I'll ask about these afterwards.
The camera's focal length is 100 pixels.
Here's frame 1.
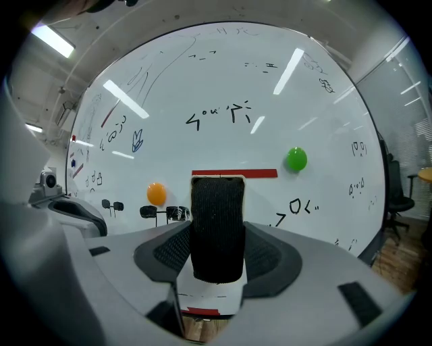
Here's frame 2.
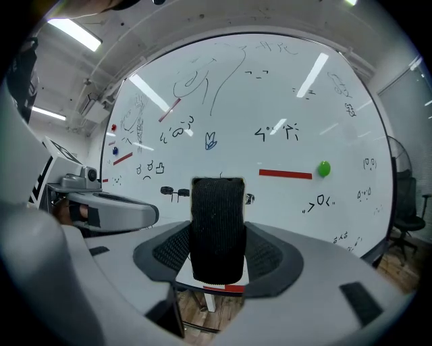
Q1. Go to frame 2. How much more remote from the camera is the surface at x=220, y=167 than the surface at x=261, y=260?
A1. around 5.0 inches

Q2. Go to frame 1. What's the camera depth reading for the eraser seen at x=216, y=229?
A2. around 3.1 inches

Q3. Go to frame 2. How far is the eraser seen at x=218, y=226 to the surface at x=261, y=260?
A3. around 1.9 inches

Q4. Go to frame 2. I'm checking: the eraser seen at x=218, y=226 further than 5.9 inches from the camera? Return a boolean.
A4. false

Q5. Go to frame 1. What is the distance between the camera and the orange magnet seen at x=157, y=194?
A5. around 4.6 inches

